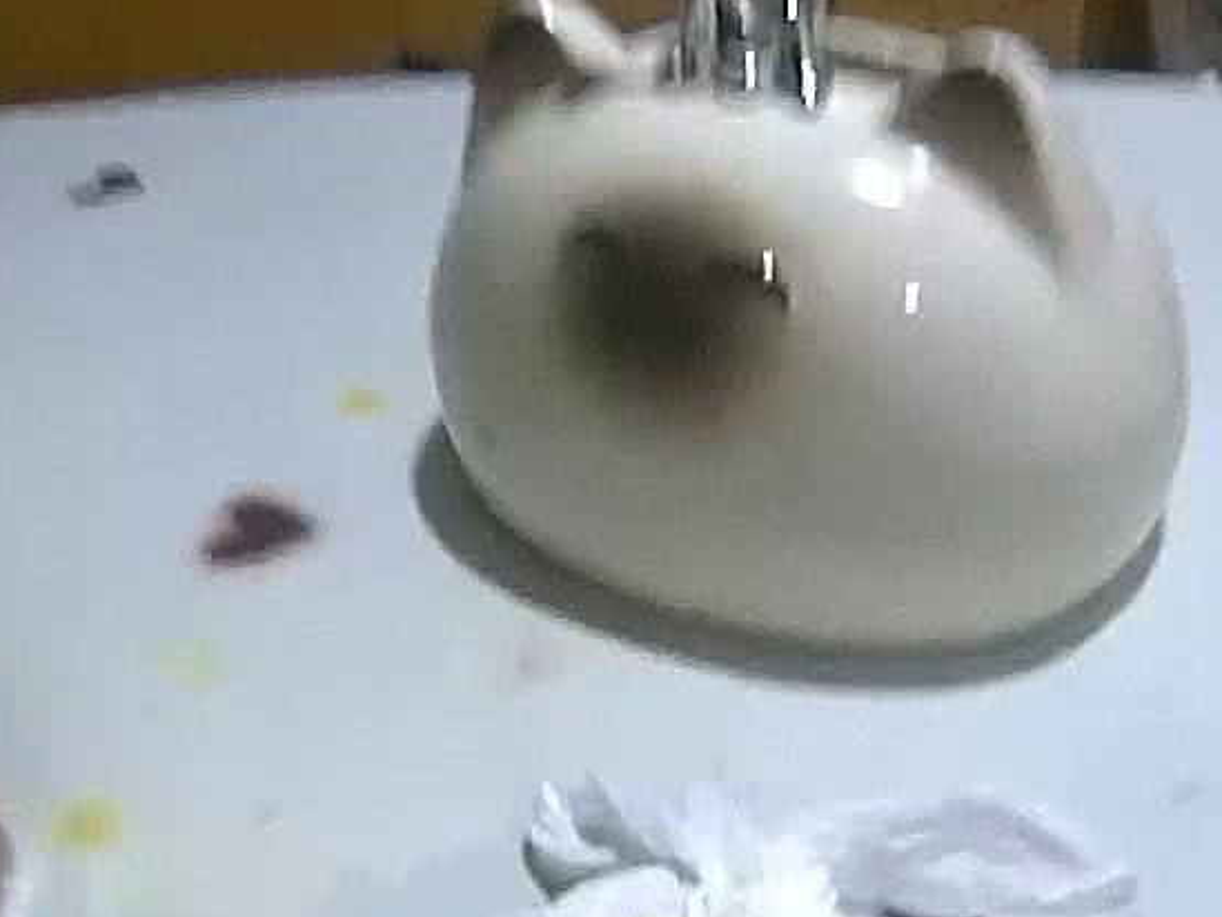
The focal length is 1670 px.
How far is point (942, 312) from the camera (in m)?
0.296
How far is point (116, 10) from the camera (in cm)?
126.3
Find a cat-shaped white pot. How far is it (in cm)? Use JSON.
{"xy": [842, 372], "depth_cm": 30.2}
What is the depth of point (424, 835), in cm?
32.3
